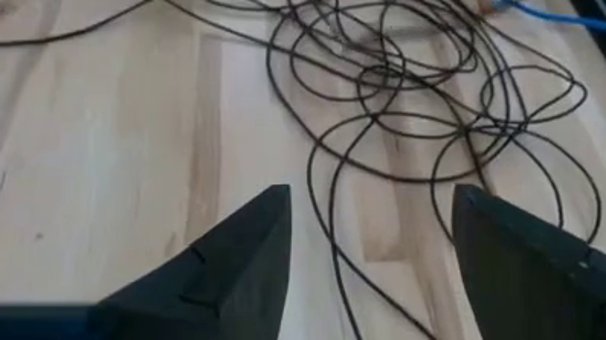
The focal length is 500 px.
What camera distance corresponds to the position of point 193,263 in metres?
0.070

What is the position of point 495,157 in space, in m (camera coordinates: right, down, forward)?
(0.119, -0.008, 0.297)

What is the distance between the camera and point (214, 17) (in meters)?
0.327

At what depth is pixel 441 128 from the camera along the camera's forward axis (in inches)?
12.03

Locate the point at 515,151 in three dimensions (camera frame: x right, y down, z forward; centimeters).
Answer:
(13.5, -1.2, 30.5)

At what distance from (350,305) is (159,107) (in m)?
0.151

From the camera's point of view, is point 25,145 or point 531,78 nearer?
point 25,145

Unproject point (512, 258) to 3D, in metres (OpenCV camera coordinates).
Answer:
(0.033, 0.014, 0.078)

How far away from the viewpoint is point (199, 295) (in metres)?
0.062

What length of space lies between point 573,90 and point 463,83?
0.088m

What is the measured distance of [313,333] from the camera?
0.753 feet

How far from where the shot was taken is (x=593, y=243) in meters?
0.277

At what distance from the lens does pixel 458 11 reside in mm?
375

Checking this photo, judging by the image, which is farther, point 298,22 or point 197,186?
point 298,22

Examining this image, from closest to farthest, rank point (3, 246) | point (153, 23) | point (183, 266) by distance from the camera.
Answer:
point (183, 266) < point (3, 246) < point (153, 23)

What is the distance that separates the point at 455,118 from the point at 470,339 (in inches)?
5.41

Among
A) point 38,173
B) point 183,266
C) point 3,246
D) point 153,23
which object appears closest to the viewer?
point 183,266

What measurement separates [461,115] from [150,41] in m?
0.205

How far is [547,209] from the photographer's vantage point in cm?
28.5

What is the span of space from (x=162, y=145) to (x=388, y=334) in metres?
0.151

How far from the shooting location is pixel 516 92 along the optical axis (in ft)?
1.093

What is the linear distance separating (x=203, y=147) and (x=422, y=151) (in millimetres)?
128

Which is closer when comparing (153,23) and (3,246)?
(3,246)
